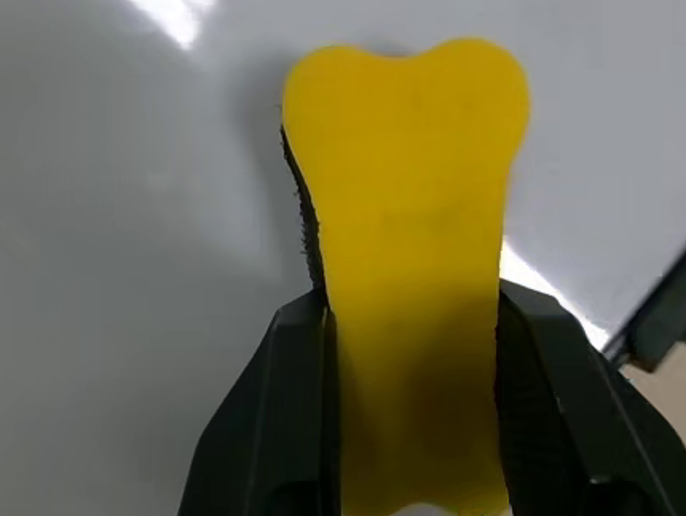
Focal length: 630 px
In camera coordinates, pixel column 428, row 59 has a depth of 8.4 centimetres.
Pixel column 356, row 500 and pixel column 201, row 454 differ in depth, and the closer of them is pixel column 201, row 454.
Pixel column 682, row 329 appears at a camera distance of 11.0 centimetres.
